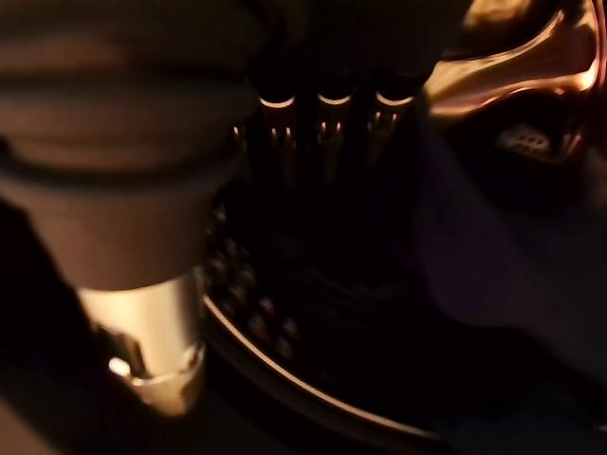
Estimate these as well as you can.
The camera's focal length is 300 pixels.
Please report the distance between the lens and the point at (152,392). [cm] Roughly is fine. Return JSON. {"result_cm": 8}
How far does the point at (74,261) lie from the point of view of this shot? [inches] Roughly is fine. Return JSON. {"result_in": 2}
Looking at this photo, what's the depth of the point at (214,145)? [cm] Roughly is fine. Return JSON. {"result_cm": 6}
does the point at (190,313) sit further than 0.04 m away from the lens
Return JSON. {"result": true}
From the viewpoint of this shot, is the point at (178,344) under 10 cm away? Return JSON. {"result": true}
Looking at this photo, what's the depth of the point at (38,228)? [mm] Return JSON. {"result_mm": 55}
